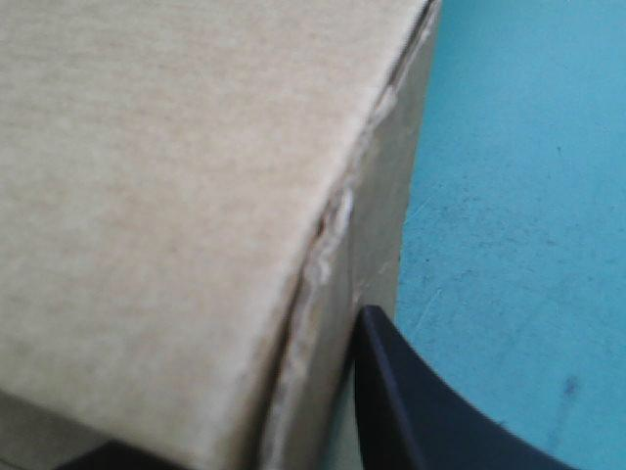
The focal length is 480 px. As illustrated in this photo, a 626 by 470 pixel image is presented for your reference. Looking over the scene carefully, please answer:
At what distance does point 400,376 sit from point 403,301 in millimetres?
173

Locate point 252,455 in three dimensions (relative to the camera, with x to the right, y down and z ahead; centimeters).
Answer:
(-0.8, 3.5, 7.0)

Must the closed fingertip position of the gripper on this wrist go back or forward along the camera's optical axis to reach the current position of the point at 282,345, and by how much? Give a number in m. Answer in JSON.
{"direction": "back", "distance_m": 0.049}

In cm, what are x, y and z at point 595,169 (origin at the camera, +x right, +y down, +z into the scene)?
(16.9, -2.5, 29.1)

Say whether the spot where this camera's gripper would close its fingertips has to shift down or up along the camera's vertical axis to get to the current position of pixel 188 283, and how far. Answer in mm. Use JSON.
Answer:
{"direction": "up", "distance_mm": 21}

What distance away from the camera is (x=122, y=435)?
0.062 metres

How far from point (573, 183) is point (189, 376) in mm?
283

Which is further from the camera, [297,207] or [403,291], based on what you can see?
[403,291]

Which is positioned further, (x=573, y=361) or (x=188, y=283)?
(x=573, y=361)

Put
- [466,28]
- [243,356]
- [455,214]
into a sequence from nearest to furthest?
[243,356]
[455,214]
[466,28]

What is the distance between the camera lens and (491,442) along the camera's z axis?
6.7 centimetres

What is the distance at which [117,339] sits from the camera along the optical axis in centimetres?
6.9

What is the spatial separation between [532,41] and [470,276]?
7.97 inches

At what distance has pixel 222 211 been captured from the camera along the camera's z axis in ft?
0.266

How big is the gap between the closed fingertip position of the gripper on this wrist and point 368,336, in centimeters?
2.5

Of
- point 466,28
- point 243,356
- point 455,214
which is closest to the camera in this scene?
point 243,356

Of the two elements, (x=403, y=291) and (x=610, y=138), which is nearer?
(x=403, y=291)

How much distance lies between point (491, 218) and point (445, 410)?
0.221m

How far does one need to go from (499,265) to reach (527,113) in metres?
0.118

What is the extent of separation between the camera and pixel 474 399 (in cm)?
22.6

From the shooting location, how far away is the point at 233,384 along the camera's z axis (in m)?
0.065

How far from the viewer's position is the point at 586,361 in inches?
9.10

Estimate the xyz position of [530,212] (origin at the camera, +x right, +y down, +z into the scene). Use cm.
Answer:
(12.5, 0.0, 27.9)

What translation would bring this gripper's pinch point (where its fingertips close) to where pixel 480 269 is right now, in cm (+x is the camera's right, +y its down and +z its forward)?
(9.0, -0.1, 13.9)

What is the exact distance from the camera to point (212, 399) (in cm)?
6.4

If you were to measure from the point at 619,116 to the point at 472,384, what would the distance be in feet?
0.672

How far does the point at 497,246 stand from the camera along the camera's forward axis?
0.881ft
